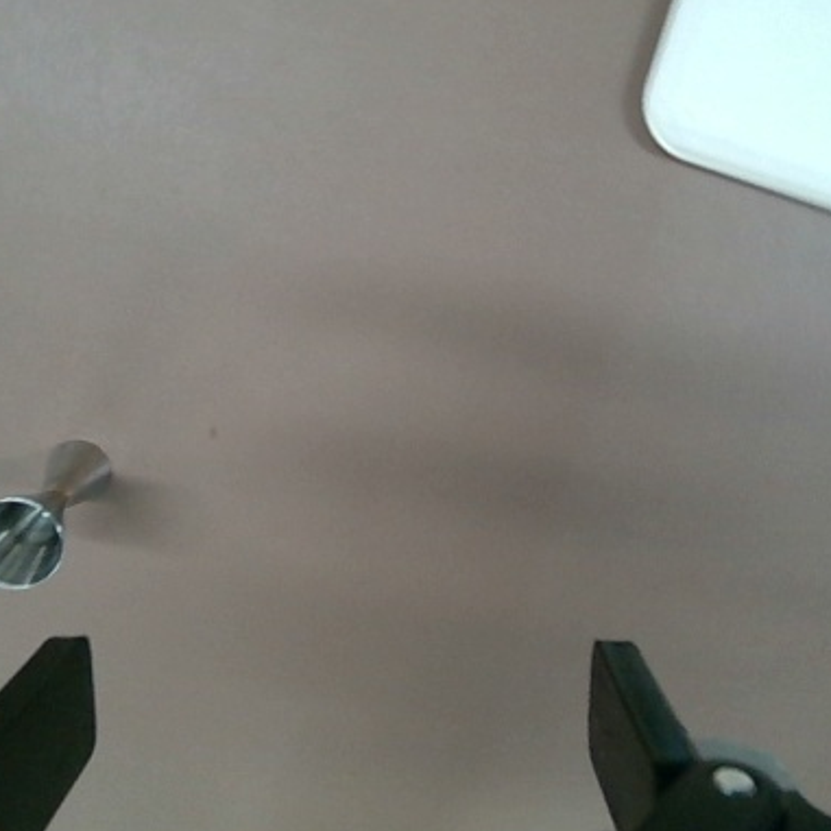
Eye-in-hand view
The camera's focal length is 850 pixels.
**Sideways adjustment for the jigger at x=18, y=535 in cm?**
18.0 cm left.

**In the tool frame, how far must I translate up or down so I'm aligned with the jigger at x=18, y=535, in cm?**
4.3 cm down.

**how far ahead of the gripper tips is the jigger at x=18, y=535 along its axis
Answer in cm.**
25.7 cm.

